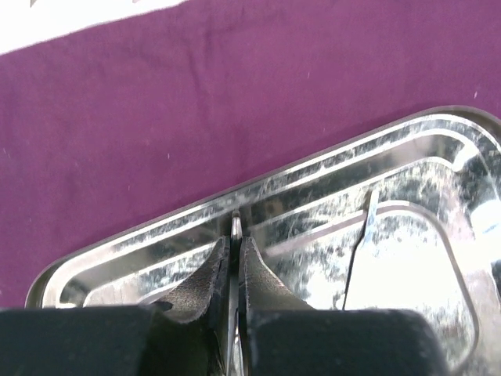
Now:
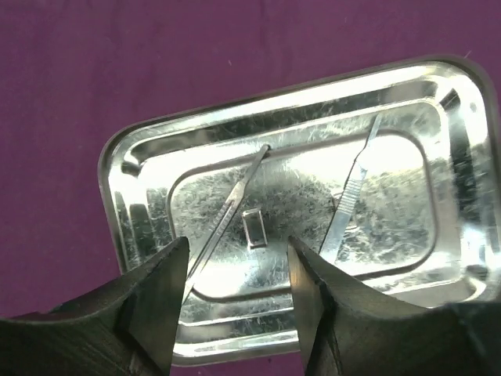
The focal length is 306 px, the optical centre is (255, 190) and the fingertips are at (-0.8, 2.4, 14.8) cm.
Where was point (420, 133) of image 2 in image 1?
[431, 203]
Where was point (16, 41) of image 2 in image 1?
out of view
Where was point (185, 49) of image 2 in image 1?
[106, 147]
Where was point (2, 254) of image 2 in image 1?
out of view
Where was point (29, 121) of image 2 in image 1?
out of view
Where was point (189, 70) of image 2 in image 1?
[116, 173]
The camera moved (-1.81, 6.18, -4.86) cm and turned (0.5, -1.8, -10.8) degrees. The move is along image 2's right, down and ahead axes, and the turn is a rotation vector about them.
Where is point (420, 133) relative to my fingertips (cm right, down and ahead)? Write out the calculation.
Same point in image 1: (431, 203)
Lens distortion: small
Without the rotation = (431, 203) rotated by (-0.5, 1.8, 10.8) degrees = (438, 240)
Shift in y = 240 − 133 = 107 px
Pixels from centre = 240 − 190 = 50 px
Depth = (focal length × move down − pixels from centre × move ahead) ÷ shift = (306 × 6.18 − 50 × (-4.86)) ÷ 107 = (1891.08 − (-243)) ÷ 107 = 2134.08 ÷ 107 = 19.9 cm
Right of the camera ≈ 10.9 cm
Down from the camera ≈ -3.7 cm
From the fingertips = (right, down, depth) − fingertips = (10.9, -3.7, 19.9) − (-0.8, 2.4, 14.8) = (11.7, -6.1, 5.1) cm
Between the fingers? no
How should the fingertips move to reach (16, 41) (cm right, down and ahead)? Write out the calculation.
Same point in image 1: out of view, so can't triangulate
Estimated depth ≈ 21.6 cm
Right of the camera ≈ -17.1 cm
Down from the camera ≈ -10.6 cm
From the fingertips = (right, down, depth) − fingertips = (-17.1, -10.6, 21.6) − (-0.8, 2.4, 14.8) = (-16.3, -13.0, 6.8) cm
Between the fingers? no
